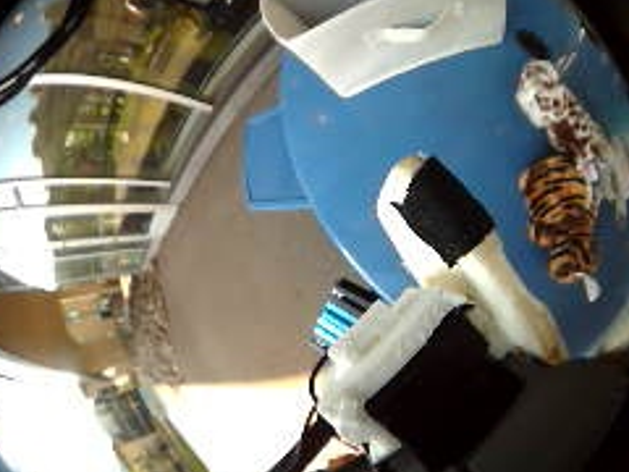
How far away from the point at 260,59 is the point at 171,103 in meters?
0.825

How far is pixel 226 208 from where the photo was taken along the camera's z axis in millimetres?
1730

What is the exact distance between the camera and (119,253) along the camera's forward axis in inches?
96.83

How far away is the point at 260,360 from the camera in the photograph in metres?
1.617

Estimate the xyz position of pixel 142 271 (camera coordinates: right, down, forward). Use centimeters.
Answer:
(-372.6, 78.7, 338.5)

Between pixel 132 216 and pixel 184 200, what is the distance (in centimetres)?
83.1

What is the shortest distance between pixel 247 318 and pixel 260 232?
0.820 metres

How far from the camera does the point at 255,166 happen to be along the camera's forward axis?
2.887 ft

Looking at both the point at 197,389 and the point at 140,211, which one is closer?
the point at 140,211

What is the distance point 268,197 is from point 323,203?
550mm

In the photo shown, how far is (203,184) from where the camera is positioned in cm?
195.7

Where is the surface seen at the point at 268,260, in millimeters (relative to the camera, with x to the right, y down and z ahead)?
(-345, 190, 1483)

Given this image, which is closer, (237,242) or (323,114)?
(323,114)

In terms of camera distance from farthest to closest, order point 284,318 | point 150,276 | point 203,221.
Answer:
1. point 150,276
2. point 203,221
3. point 284,318

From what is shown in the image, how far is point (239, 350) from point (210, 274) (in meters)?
0.864

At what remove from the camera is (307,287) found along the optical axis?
1308mm

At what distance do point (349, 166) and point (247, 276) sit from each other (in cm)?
151.1

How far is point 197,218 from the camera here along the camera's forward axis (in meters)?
2.048

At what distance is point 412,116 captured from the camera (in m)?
0.263

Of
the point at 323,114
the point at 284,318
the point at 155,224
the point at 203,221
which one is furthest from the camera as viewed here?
the point at 155,224

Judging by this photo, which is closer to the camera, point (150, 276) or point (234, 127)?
point (234, 127)

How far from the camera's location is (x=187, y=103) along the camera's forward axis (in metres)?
1.207

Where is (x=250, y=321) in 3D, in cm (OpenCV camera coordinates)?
(-56.5, 77.0, 165.1)
